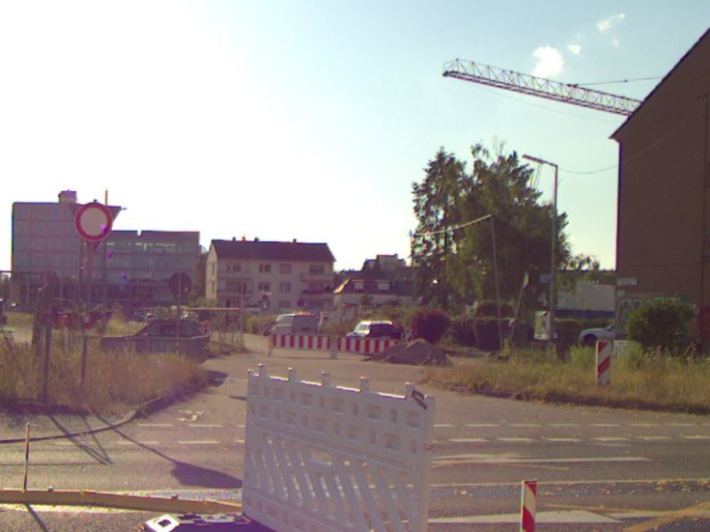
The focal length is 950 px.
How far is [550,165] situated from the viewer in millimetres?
37749

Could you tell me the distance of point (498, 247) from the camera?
62.7 m

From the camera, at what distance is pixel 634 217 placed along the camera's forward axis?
4422 centimetres

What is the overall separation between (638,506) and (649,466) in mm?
2415

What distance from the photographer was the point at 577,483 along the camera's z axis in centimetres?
915

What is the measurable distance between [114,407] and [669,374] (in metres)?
12.7

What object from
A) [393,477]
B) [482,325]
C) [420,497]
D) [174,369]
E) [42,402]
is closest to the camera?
[393,477]

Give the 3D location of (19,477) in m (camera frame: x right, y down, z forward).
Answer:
(-2.61, 1.59, 7.05)

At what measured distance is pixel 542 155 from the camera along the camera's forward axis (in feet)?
124

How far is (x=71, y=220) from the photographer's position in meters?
14.2

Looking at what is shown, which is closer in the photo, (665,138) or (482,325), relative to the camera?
(665,138)

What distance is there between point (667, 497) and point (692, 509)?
0.58 metres

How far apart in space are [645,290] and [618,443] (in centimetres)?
3235

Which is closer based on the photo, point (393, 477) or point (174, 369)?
point (393, 477)

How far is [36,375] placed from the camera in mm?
13174

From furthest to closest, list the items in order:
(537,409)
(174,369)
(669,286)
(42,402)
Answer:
(669,286) > (174,369) > (537,409) > (42,402)

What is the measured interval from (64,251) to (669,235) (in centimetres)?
3317

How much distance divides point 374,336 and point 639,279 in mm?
11578

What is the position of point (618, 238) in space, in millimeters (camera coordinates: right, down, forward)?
(10950, -1041, 44799)

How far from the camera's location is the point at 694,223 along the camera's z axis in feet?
138

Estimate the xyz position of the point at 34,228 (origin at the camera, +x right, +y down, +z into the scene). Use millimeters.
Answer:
(-4914, -579, 14068)

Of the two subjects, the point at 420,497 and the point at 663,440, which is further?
the point at 663,440

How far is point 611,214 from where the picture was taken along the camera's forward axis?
45.1 m
